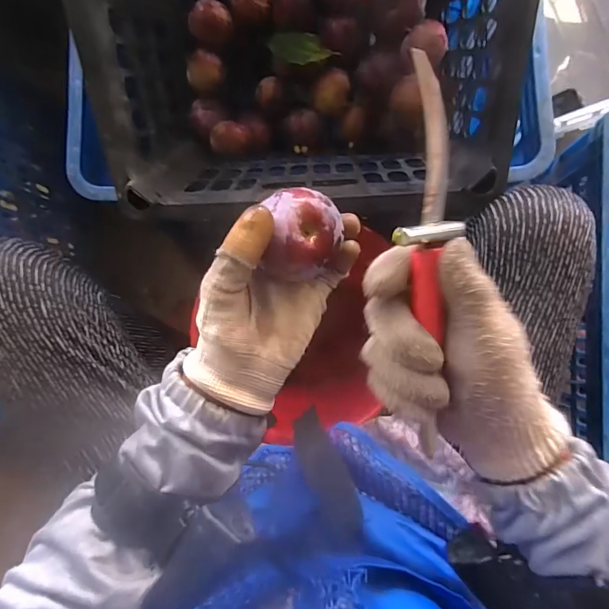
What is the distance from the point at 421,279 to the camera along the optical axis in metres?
0.220

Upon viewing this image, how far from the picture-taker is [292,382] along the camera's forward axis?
522mm

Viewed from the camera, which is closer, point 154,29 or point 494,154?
point 494,154

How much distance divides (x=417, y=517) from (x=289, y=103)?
0.484 m

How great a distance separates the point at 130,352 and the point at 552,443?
1.207 feet

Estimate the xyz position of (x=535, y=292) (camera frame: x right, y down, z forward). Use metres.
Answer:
(0.178, -0.010, 0.327)

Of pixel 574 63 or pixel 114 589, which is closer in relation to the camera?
pixel 114 589

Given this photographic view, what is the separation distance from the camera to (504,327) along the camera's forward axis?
0.205 metres

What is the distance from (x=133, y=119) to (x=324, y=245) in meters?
0.258

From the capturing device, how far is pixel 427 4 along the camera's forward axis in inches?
20.45

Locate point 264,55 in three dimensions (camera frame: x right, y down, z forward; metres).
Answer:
(-0.050, -0.312, 0.531)

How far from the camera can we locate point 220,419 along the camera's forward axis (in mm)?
245

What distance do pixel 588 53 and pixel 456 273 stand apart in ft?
2.881

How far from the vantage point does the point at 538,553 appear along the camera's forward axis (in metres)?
0.241

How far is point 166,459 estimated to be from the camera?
242mm

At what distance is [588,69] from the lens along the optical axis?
2.619ft

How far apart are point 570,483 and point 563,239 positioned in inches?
7.25

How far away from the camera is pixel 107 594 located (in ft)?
0.754

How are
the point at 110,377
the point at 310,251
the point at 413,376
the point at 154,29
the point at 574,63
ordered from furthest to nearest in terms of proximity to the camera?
the point at 574,63 > the point at 154,29 > the point at 110,377 > the point at 310,251 > the point at 413,376

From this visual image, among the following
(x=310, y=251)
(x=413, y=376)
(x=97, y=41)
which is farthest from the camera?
(x=97, y=41)

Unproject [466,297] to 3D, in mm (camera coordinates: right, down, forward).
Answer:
(78, -3, 204)

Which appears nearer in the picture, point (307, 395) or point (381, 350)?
point (381, 350)

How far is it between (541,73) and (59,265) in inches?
21.05
